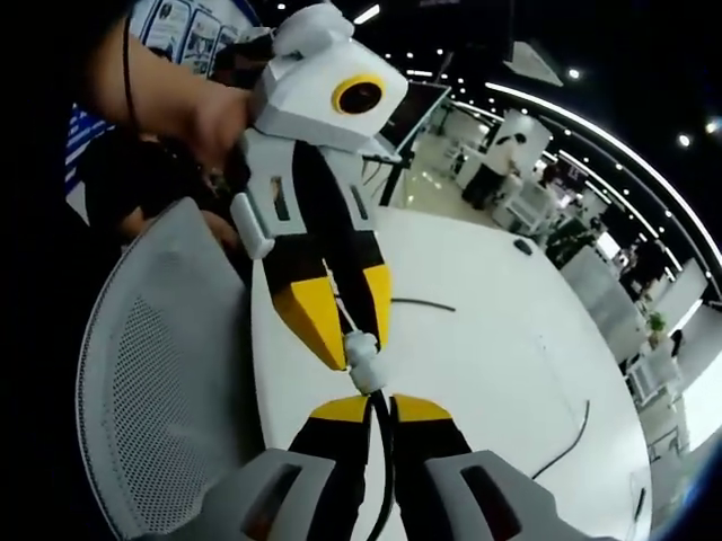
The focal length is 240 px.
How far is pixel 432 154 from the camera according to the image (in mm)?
4495

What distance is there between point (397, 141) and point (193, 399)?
25.81 inches

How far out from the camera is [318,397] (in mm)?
262

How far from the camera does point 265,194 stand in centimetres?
9.8

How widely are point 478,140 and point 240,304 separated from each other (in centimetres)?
585.9

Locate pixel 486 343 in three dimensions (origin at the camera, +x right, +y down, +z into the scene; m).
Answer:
(0.226, 0.124, 0.416)

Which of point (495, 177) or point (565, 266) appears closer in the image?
point (565, 266)

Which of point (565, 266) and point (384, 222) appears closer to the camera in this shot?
point (384, 222)

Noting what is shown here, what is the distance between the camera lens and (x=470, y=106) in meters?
4.35

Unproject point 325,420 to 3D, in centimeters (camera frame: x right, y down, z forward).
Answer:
(-1.7, 5.2, 7.6)

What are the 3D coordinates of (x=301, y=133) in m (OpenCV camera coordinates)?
(-0.038, -0.080, 0.109)

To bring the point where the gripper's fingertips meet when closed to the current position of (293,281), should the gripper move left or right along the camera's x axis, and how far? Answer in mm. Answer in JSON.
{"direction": "left", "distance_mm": 37}

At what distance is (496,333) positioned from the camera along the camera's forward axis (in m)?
0.45

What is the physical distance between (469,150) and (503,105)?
2.34 m

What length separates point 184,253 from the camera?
0.21 meters

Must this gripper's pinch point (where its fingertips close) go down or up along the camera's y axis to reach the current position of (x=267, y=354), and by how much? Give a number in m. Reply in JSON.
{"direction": "down", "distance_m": 0.035}

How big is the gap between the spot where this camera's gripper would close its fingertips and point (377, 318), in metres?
0.04

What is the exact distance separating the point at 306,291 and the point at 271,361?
221 millimetres

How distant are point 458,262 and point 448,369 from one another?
32.3 centimetres

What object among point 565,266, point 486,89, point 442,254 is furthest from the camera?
point 486,89

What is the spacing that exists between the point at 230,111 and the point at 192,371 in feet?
0.78

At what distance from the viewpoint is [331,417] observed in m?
0.08

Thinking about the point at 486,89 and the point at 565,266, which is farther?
the point at 486,89

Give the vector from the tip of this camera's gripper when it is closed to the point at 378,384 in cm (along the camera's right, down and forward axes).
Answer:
(0.0, -1.0, -1.6)

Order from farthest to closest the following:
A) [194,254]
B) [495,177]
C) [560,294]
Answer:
1. [495,177]
2. [560,294]
3. [194,254]

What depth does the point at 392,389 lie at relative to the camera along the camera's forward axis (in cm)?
30.1

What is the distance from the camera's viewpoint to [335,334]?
0.11 meters
